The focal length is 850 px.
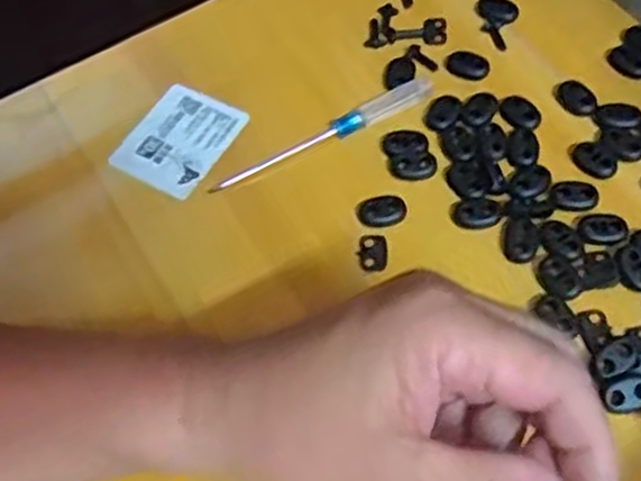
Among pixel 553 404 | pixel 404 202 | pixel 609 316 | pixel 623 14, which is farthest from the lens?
pixel 623 14

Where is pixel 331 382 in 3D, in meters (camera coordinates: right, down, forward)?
(0.003, 0.041, 0.249)

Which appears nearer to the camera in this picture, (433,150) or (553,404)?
(553,404)

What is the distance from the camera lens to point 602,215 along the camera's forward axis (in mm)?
385

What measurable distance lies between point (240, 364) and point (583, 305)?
6.74 inches

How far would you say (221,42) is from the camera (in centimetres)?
56.5

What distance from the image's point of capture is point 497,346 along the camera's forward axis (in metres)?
0.249

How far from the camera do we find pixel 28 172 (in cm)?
58.7

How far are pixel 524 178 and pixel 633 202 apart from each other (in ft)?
0.166

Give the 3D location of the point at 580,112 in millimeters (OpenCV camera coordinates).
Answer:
(129, -63, 419)

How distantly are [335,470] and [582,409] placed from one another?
7.6 centimetres

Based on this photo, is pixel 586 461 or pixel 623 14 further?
pixel 623 14

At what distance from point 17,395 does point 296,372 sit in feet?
0.319

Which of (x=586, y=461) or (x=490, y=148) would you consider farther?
(x=490, y=148)

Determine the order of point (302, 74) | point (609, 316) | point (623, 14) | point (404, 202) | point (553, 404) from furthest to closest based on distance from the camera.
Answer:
point (302, 74)
point (623, 14)
point (404, 202)
point (609, 316)
point (553, 404)

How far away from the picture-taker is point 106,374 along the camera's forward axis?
0.922 feet

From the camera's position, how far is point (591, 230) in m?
0.382

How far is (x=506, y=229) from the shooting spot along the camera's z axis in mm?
387

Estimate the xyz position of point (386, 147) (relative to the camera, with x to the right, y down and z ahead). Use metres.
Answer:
(0.032, -0.045, 0.416)

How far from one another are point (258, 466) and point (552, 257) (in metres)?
0.182

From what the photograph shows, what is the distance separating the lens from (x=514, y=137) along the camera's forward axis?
0.412 meters

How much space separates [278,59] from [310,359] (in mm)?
360

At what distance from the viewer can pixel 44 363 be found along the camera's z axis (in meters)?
0.287
